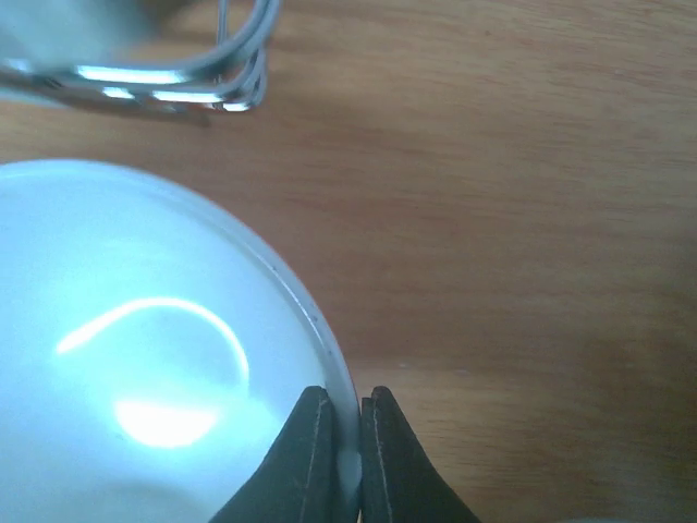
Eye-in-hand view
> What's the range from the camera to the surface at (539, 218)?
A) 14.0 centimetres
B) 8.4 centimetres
A
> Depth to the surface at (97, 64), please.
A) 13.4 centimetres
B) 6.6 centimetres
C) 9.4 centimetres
A
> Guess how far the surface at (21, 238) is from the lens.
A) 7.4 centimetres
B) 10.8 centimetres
B
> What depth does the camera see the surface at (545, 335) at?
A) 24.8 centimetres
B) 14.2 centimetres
B
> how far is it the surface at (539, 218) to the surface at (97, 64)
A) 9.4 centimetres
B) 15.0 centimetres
B
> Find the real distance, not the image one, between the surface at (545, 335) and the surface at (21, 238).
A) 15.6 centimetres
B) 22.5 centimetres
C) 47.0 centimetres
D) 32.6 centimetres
A
